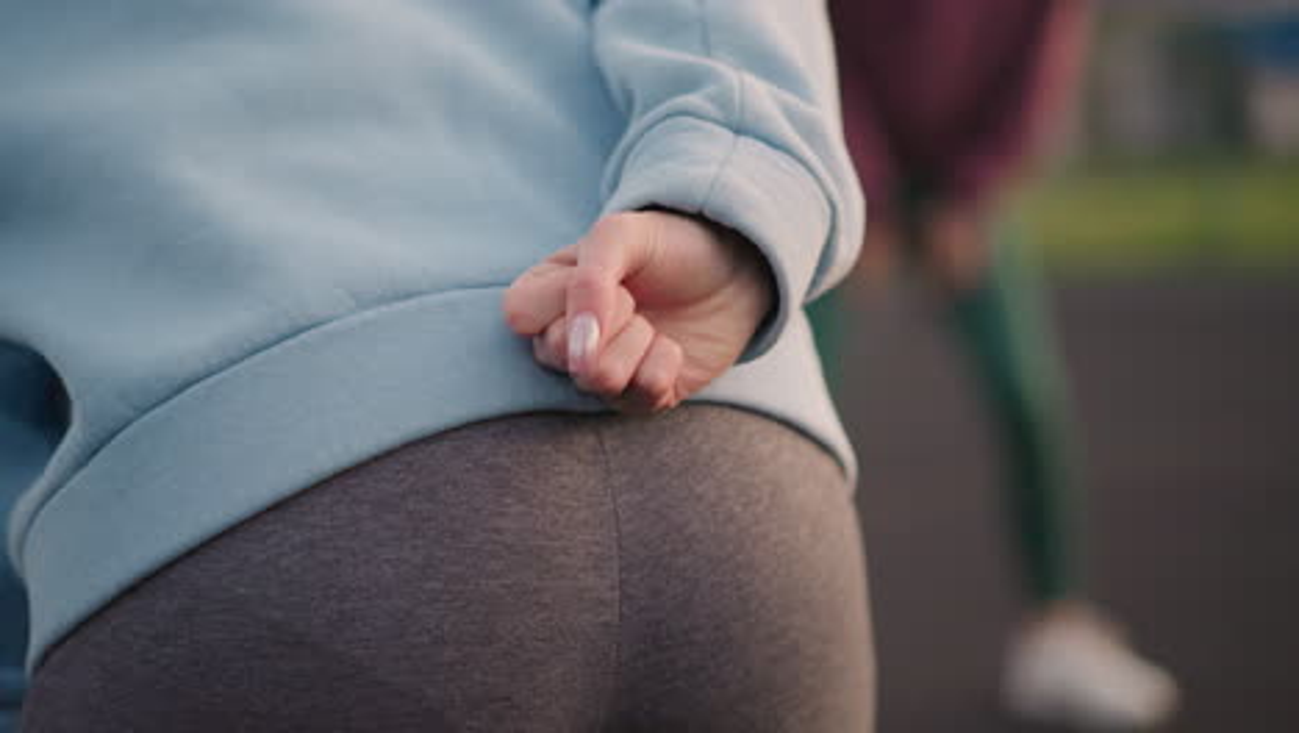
distance the sleeve cuff at (734, 201) and the sweater hem at (323, 440)
(A) 8 inches
(B) 12 inches
(C) 3 inches
(D) 5 inches
Answer:
(A) 8 inches
What would the sleeve cuff measure tip to tip?
(A) 2 inches
(B) 4 inches
Answer:
(B) 4 inches
how far away is the sleeve cuff from the camera in this shot
(A) 96 inches
(B) 59 inches
(C) 36 inches
(D) 22 inches
Answer:
(C) 36 inches
